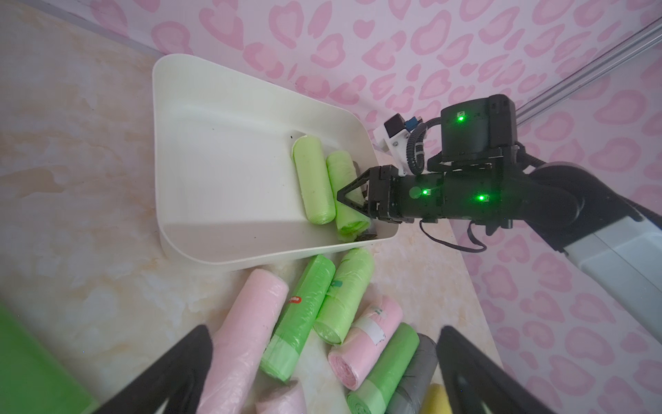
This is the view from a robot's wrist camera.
Q: If my eyes are on the pale green roll at pixel 307,150 and I'm where the camera is, should I glance left or right to spot the grey roll at pixel 410,383?
A: Right
Q: If a gradient fades the image to black at its top edge, which of the light green roll at pixel 355,270 or the grey roll at pixel 410,383 would be dimmed more?
A: The light green roll
Q: If I want a cropped picture showing the pale green roll at pixel 307,150 without the grey roll at pixel 410,383, should I cut from the left or right side?
A: Right
